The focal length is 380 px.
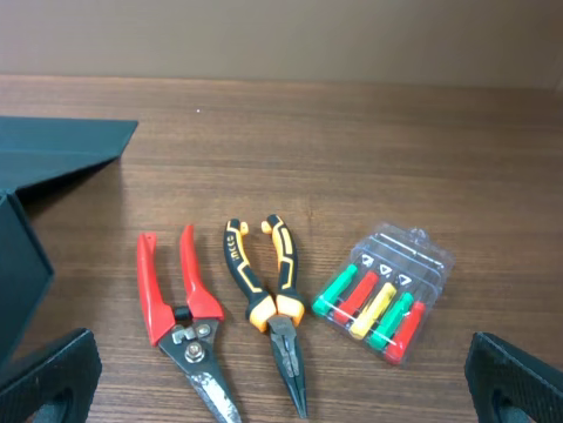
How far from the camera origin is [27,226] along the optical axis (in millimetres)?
259

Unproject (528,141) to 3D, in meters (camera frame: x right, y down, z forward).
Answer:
(0.320, -0.091, 0.487)

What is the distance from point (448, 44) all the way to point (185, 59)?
1.286ft

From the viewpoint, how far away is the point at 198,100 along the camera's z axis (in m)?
0.527

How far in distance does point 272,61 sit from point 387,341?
45.2cm

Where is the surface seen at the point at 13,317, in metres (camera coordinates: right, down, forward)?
(-0.174, 0.069, 0.246)

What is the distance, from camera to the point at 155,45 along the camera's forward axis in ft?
1.795

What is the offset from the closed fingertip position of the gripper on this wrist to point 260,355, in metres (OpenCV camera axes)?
(-0.014, 0.061, 0.159)

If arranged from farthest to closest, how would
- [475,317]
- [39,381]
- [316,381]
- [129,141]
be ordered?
[129,141], [475,317], [316,381], [39,381]

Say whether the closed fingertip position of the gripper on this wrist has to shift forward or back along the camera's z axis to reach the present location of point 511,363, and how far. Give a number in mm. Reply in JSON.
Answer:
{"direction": "back", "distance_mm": 18}

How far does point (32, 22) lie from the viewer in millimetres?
520

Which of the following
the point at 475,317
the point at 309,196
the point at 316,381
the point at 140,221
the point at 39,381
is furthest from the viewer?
the point at 309,196

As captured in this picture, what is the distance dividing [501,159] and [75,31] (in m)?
0.589

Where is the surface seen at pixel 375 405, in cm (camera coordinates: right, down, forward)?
(5.8, 11.9, 23.3)

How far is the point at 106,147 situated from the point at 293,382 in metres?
0.336

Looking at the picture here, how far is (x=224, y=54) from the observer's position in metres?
0.560

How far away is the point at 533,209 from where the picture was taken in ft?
1.261

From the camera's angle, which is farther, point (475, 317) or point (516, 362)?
point (475, 317)

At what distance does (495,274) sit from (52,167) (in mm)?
420

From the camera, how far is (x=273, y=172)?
1.344 feet

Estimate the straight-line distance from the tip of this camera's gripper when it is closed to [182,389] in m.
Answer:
0.169

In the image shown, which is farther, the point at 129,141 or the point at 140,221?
the point at 129,141

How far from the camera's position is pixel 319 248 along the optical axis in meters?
0.329

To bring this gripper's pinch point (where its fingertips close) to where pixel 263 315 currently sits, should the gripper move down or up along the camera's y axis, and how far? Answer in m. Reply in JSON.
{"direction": "down", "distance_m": 0.035}

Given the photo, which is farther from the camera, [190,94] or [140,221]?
[190,94]

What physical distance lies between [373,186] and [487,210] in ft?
0.377

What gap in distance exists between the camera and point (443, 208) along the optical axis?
0.379m
